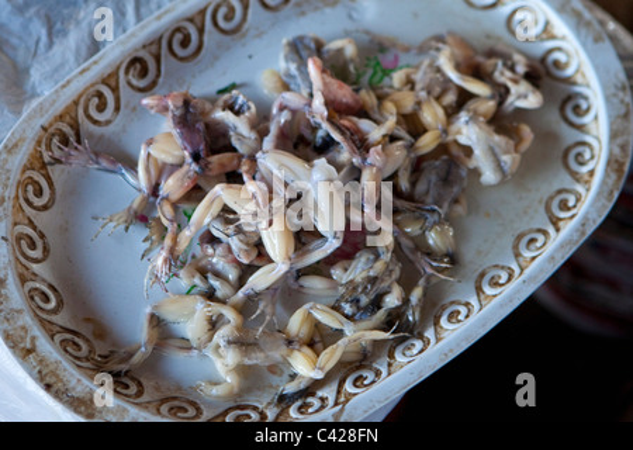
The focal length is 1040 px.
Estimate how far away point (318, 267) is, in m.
0.51
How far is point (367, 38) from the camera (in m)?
0.56
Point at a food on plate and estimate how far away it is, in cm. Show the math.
Pixel: (314, 198)
Opposite edges: (107, 359), (533, 63)
Apparent size = √((533 − 107)² + (359 − 63)²) = 519 px
Physical size ≈ 25.0 cm
Depth = focal length × physical size ÷ apparent size = 1040 × 25.0 ÷ 519 = 50.1 cm
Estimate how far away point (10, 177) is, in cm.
49.1
